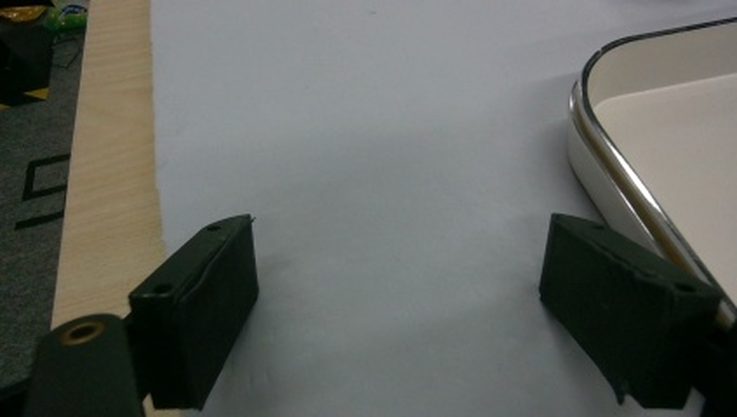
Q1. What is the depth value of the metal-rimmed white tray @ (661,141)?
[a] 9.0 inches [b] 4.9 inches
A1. b

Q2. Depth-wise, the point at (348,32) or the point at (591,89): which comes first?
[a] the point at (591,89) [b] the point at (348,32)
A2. a

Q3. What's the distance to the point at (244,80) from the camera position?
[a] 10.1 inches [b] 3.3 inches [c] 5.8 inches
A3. c

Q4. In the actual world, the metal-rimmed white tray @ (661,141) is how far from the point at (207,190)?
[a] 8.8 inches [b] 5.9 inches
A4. b

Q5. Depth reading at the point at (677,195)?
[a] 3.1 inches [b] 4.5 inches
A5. b

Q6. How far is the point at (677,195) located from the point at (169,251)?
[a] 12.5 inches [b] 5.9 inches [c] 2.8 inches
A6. b

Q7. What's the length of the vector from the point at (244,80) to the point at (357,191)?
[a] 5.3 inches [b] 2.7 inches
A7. b

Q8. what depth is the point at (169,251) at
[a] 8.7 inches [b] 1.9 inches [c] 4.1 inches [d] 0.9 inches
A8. c

